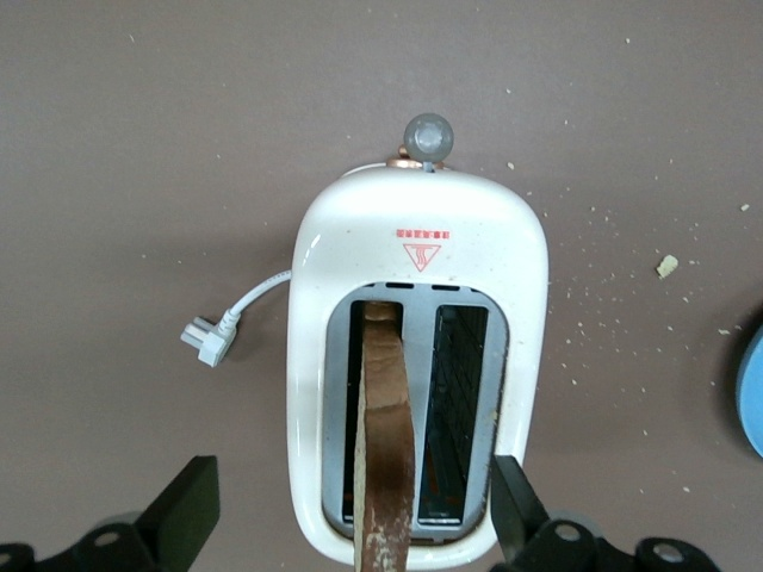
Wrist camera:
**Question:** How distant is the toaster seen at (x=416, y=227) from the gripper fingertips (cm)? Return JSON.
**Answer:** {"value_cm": 10.4}

